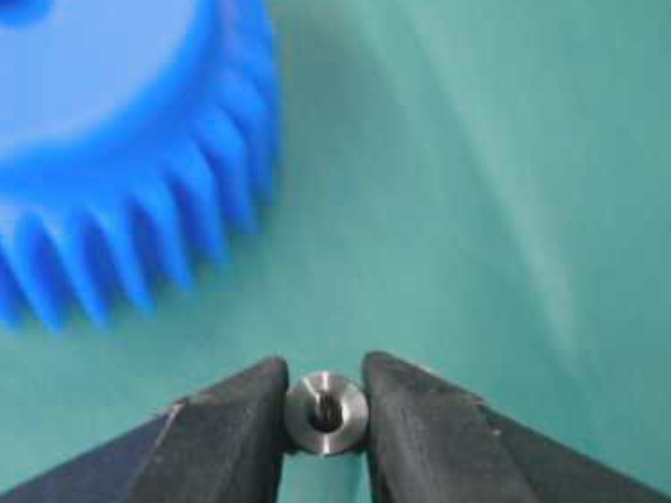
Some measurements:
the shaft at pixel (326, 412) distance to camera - 144 millimeters
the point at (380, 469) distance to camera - 136 millimeters
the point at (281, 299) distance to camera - 222 millimeters
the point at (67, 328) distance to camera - 220 millimeters
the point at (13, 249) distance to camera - 200 millimeters
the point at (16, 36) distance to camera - 203 millimeters
